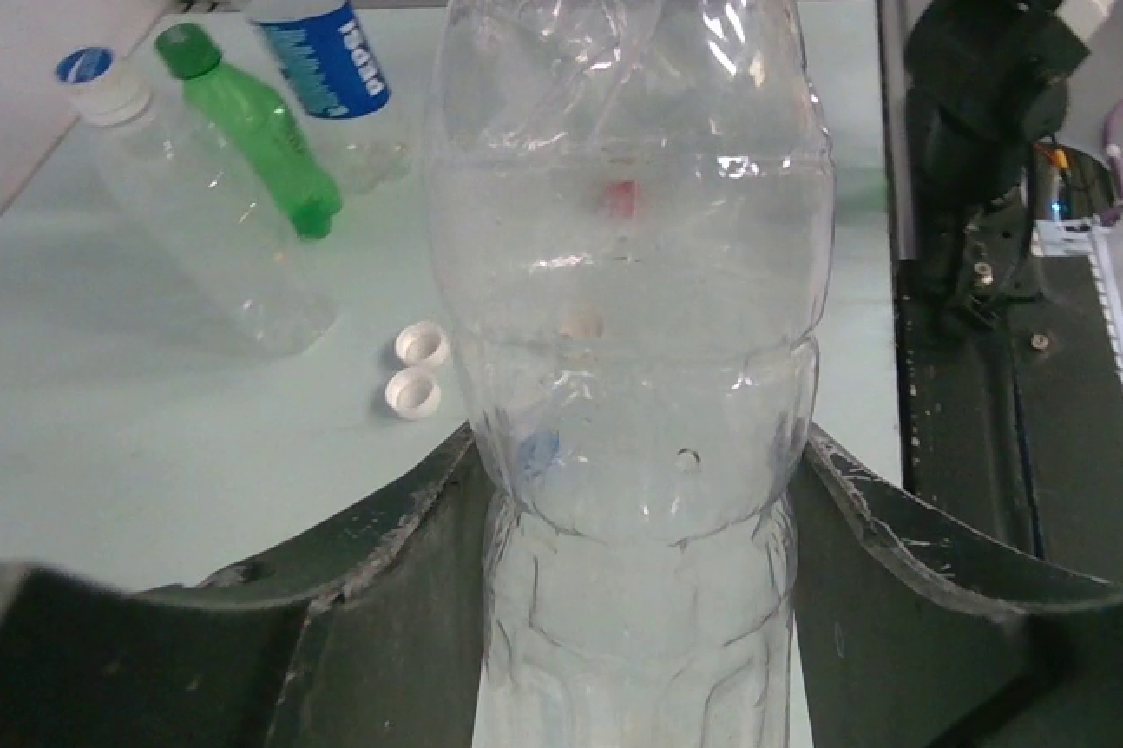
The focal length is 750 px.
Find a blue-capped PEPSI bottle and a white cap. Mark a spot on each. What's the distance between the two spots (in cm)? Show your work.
Blue-capped PEPSI bottle: pixel (351, 137), depth ≈ 53.7 cm
White cap: pixel (106, 87), depth ≈ 33.3 cm
Offset across the image ≈ 4.2 cm
Depth offset = 53.7 − 33.3 = 20.4 cm
Straight-line distance = √(offset across the image² + depth offset²) = √(4.2² + 20.4²) = 20.8 cm
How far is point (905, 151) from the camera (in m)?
0.54
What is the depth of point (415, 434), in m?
0.45
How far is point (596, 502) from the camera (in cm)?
9.5
